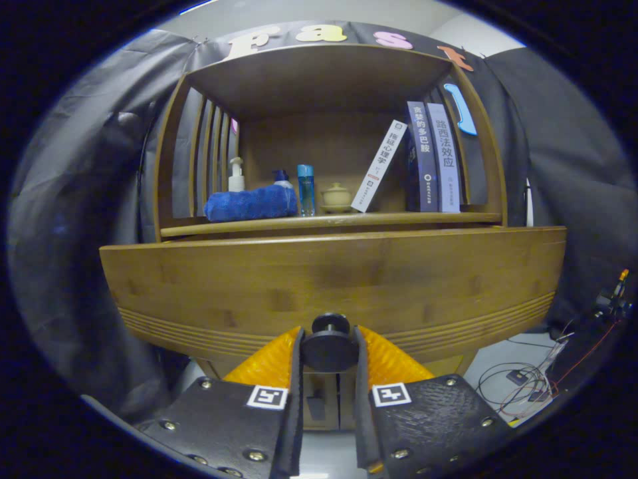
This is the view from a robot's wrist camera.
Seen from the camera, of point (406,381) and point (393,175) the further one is point (393,175).
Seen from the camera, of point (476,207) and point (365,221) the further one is point (476,207).
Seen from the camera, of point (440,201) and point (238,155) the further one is point (238,155).
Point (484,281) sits 143 mm from the camera.
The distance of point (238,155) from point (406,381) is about 694 mm.
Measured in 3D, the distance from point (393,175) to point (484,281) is 513 mm.
